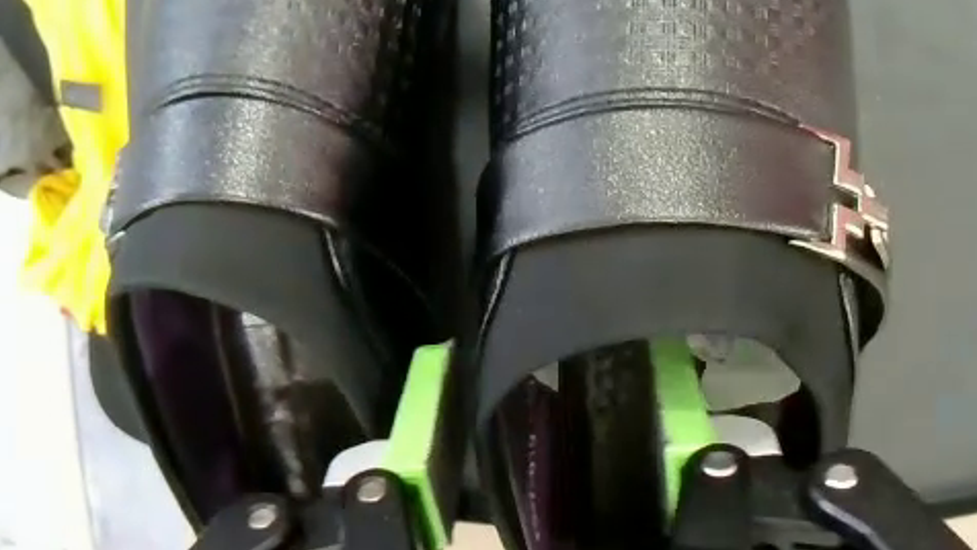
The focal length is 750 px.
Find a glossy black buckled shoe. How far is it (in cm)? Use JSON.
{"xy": [676, 113], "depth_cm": 12.4}
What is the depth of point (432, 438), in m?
0.113
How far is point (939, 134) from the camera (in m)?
0.201
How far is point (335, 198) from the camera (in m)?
0.139
